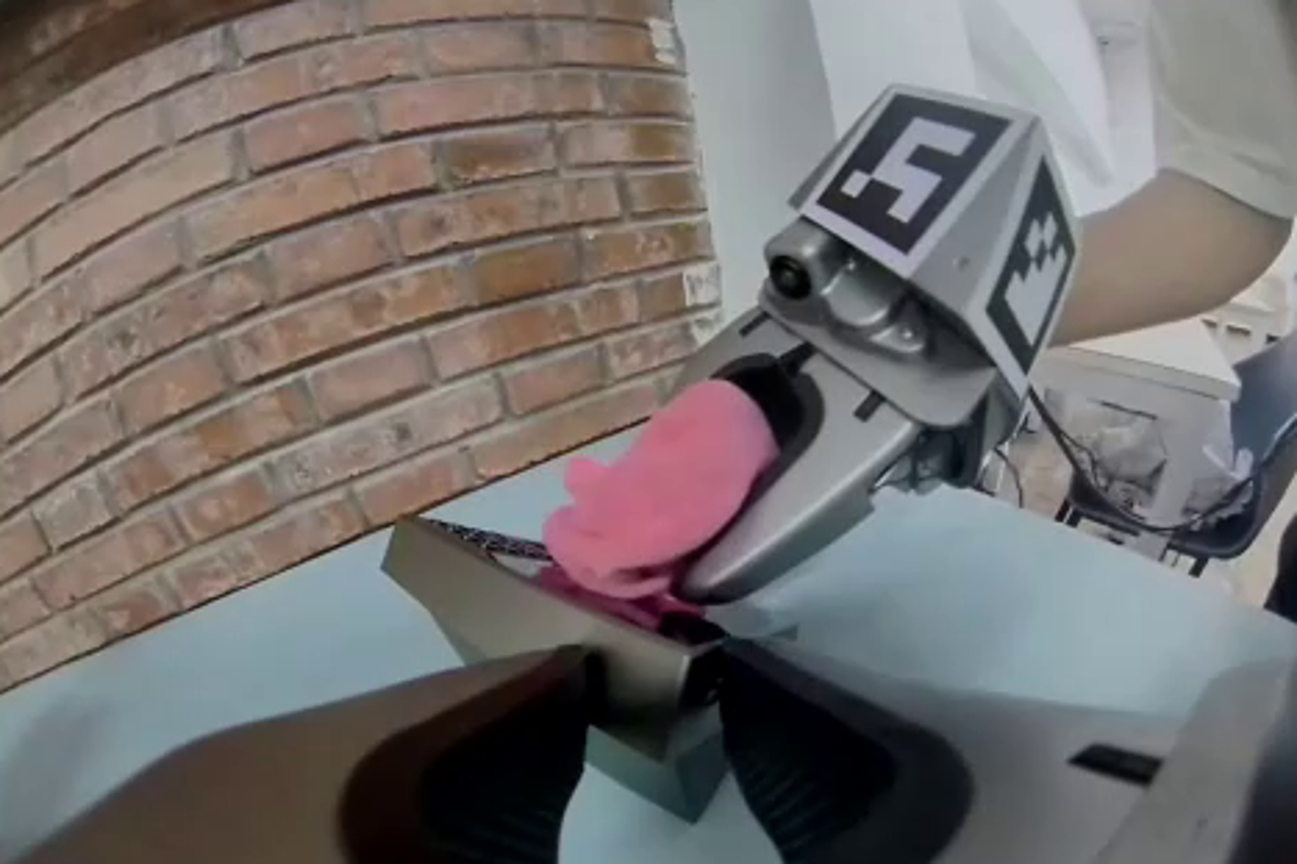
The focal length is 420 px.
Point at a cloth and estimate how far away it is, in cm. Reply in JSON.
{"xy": [654, 501], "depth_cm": 12.7}
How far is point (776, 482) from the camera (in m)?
0.135
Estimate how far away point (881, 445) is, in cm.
11.5
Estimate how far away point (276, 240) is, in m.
0.277
